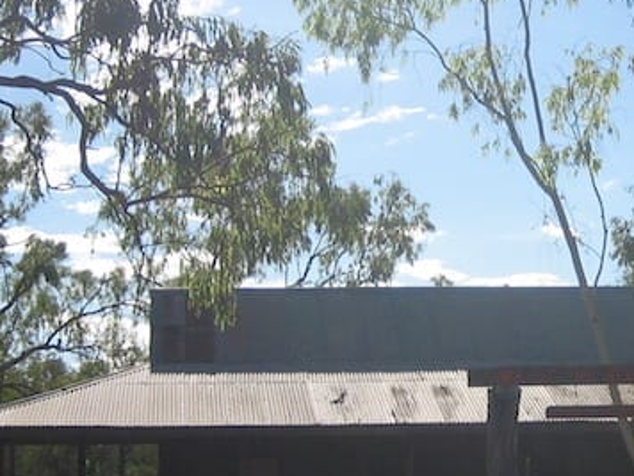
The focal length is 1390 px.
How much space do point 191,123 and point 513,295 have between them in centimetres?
1207

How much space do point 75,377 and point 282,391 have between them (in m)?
21.7

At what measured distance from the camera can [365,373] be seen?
2188 cm

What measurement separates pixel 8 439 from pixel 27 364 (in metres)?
20.7

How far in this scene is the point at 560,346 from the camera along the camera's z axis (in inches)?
921

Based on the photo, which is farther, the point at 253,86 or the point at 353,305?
the point at 353,305

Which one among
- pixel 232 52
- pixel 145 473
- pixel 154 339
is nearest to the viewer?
pixel 232 52

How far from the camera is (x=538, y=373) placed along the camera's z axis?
1206 cm

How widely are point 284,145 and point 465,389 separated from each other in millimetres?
7770

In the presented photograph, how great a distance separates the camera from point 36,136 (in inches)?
599

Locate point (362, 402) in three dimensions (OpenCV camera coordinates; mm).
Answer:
(648, 2351, 19885)

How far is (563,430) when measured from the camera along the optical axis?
19.1 meters

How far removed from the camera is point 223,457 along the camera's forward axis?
826 inches

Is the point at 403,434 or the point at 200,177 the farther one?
the point at 403,434

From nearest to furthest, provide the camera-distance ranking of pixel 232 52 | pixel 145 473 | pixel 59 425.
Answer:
pixel 232 52 < pixel 59 425 < pixel 145 473

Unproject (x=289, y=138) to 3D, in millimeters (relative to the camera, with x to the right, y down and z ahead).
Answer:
(-270, -991, 14034)

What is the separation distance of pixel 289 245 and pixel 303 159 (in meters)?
1.00

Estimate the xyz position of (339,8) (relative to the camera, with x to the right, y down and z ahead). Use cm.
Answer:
(30, -302, 1855)

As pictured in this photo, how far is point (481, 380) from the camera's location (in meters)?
12.1

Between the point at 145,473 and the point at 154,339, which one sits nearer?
the point at 154,339

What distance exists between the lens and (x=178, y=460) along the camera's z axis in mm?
20974

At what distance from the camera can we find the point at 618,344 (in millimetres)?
23496

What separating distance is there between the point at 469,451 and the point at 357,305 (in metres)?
4.11
